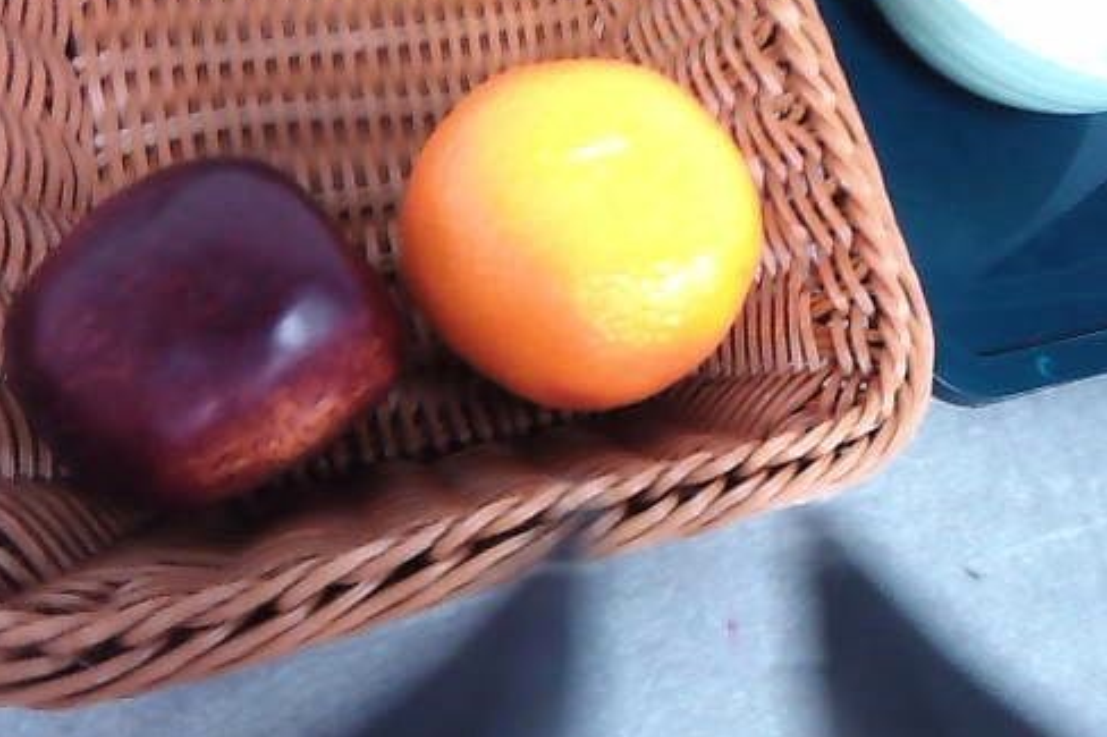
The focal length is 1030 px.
Compared with the left side of the image, does the right side show more or less of the apple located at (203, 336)?
1) less
2) more
1
Which half, bottom or top, does the apple occupy after the frame is given a three-quarter turn anticlockwise?
1) top
2) bottom
1
Which is nearer to bumping into the top border of the picture: the orange located at (579, 212) or the apple?
1) the apple
2) the orange
2
With y measured upward from the image's bottom edge, is the y of the apple less than the y of the orange located at (579, 212)?
1) yes
2) no
1
